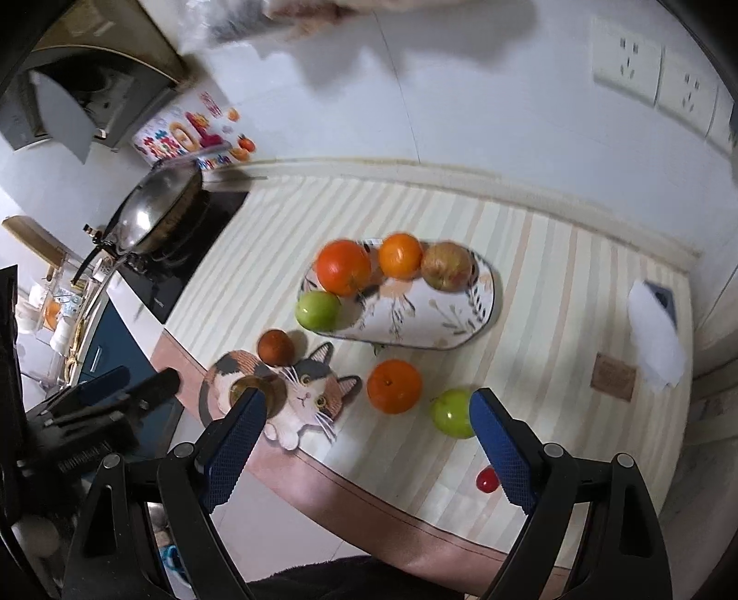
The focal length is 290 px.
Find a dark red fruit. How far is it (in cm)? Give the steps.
Location: (276, 347)
Opposite edges: (276, 329), (276, 366)
Apparent size = 366 − 329 = 37 px
Actual size ≈ 5.0 cm
Depth = focal length × actual size / apparent size = 290 × 5.0 / 37 = 39.2 cm
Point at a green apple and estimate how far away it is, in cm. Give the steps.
Location: (317, 310)
Opposite edges: (295, 309), (342, 312)
Apparent size = √((342 − 295)² + (312 − 309)²) = 47 px
Actual size ≈ 6.0 cm
Depth = focal length × actual size / apparent size = 290 × 6.0 / 47 = 37.0 cm
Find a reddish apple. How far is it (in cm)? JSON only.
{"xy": [446, 267], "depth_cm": 32.0}
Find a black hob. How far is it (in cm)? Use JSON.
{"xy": [185, 263], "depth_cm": 61.0}
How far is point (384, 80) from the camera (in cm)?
30.7
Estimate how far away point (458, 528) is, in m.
0.245
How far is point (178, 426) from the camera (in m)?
1.329
